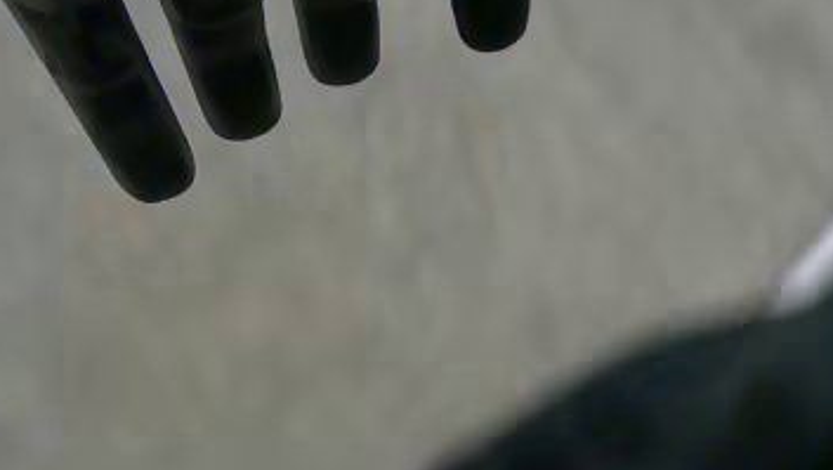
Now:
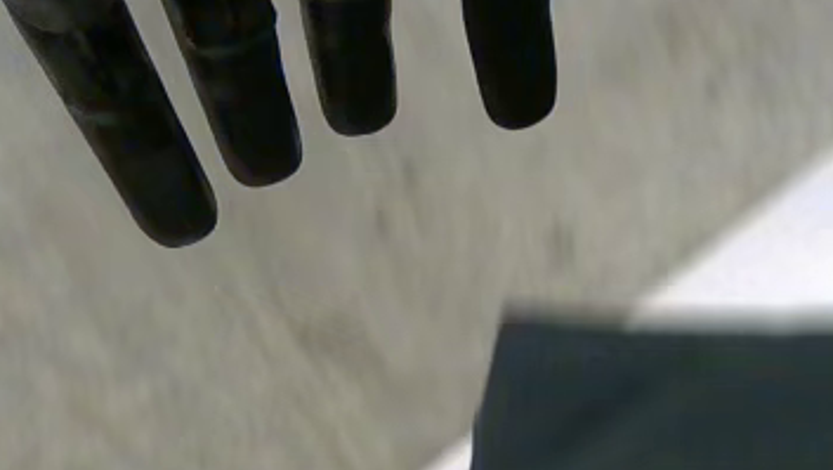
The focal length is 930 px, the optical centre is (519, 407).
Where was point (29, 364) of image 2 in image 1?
[538, 116]
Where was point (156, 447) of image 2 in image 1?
[651, 176]
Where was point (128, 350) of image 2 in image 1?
[613, 89]
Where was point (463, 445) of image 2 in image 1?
out of view
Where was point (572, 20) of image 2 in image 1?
out of view
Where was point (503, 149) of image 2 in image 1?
out of view
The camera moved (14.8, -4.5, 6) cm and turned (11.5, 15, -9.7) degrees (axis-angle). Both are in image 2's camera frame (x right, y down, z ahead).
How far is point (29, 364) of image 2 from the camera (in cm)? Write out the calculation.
Same point in image 1: (538, 116)
Lens distortion: small
Without the rotation = (538, 116) rotated by (-11.5, -15, 9.7) degrees = (328, 294)
Parallax in x = 328 − 29 = 299 px
Pixels from centre = 328 − 519 = -191 px
Depth = (focal length × move right − pixels from centre × move ahead) ÷ parallax = (930 × 14.8 − (-191) × 6) ÷ 299 = (13764 − (-1146)) ÷ 299 = 14910 ÷ 299 = 49.9 cm
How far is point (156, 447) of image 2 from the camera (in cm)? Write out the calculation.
Same point in image 1: (651, 176)
Lens distortion: small
Without the rotation = (651, 176) rotated by (-11.5, -15, 9.7) degrees = (426, 372)
Parallax in x = 426 − 156 = 270 px
Pixels from centre = 426 − 519 = -93 px
Depth = (focal length × move right − pixels from centre × move ahead) ÷ parallax = (930 × 14.8 − (-93) × 6) ÷ 270 = (13764 − (-558)) ÷ 270 = 14322 ÷ 270 = 53.0 cm
